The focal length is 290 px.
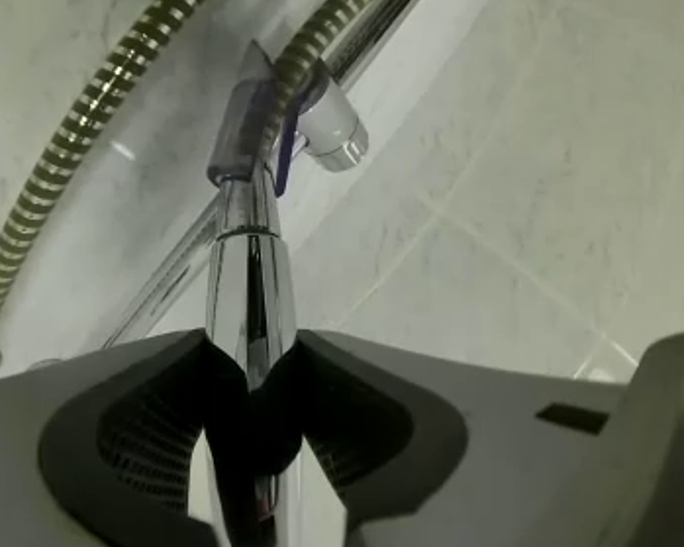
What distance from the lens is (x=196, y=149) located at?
163mm

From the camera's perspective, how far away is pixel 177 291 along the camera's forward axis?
6.69 inches

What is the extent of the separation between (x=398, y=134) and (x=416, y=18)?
0.492 feet

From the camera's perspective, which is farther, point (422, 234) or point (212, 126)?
point (422, 234)

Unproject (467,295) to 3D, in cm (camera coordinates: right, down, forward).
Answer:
(13.5, 2.7, 33.8)

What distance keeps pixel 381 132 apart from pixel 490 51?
8.27 inches

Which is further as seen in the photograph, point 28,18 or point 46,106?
point 46,106

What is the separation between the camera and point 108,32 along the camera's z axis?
0.073m

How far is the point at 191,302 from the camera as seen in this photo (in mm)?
295

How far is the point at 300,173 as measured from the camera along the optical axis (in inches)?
10.76

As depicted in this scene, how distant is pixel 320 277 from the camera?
1.263 feet

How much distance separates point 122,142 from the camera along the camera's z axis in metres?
0.120

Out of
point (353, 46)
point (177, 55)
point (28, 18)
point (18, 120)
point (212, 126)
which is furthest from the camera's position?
point (212, 126)

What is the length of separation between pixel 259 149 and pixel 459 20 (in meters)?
0.390

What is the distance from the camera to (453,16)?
0.949 ft

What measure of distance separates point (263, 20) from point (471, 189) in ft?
0.963

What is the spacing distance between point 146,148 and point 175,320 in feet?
0.721

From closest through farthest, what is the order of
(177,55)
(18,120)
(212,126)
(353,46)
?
(18,120), (177,55), (353,46), (212,126)

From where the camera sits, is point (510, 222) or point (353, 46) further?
point (510, 222)

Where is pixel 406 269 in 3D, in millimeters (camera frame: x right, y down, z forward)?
(74, -3, 357)

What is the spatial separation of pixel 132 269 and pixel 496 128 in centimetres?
42.1

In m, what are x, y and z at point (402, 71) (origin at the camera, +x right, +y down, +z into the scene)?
(0.079, -0.211, 0.283)

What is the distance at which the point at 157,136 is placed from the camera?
0.135 meters
